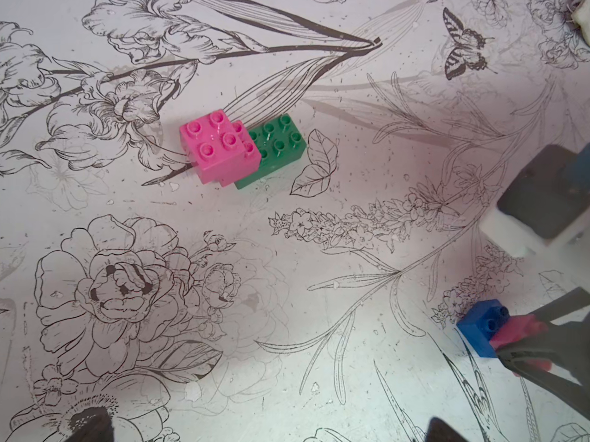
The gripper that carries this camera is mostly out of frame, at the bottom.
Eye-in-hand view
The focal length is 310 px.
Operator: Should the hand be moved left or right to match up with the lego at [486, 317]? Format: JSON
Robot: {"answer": "right"}
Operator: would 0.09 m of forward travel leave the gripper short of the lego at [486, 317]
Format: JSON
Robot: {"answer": true}
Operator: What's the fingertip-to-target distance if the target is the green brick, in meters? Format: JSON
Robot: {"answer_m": 0.204}
